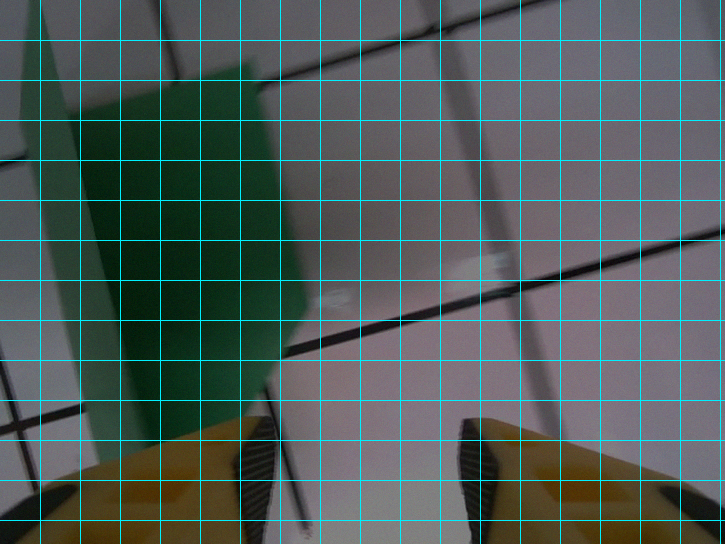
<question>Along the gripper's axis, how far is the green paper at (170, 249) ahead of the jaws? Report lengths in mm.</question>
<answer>~89 mm</answer>
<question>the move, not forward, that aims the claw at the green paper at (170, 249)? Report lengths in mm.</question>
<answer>left by 75 mm, up by 4 mm</answer>
